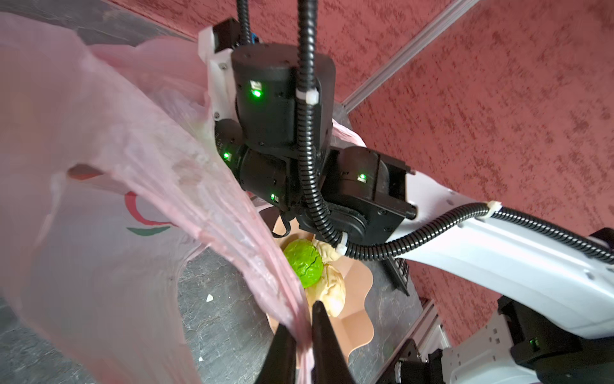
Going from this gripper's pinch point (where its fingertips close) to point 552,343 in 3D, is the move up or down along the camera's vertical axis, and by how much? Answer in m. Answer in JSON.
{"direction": "down", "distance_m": 0.084}

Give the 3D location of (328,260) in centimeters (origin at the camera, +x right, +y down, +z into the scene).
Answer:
(4.3, 11.7, 38.7)

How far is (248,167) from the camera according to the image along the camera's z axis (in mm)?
192

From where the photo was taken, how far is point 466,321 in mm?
651

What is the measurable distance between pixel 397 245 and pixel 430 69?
2.468 feet

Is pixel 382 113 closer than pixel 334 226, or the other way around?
pixel 334 226

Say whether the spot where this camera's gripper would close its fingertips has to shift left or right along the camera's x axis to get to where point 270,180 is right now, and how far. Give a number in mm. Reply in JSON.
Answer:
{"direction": "left", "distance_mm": 28}

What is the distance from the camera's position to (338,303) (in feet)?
1.162

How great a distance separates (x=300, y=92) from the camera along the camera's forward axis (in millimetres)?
118

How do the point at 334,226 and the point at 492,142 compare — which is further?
the point at 492,142

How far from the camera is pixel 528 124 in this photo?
54.6cm

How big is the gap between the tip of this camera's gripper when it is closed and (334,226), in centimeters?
7.8

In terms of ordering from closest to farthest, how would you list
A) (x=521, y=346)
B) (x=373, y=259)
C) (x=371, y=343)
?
(x=373, y=259) < (x=521, y=346) < (x=371, y=343)

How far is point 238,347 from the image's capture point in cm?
29.4

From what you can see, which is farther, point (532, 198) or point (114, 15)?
point (532, 198)

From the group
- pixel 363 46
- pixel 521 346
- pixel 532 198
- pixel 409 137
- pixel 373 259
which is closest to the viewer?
pixel 373 259

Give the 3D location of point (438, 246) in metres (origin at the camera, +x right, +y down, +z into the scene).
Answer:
(0.102, 0.040, 0.165)

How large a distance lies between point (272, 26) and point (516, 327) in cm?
65.3

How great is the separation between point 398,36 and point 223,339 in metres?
0.836

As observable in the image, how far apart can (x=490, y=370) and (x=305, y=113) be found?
372 millimetres

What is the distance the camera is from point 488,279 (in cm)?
17.2

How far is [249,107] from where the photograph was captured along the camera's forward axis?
0.140m

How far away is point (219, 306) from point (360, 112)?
795 mm

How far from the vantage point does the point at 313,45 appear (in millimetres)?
95

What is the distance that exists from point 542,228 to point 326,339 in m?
0.196

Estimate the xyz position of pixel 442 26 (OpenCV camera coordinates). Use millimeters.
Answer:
(419, -465, 653)

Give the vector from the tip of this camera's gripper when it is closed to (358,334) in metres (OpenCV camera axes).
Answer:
(0.093, 0.180, 0.276)
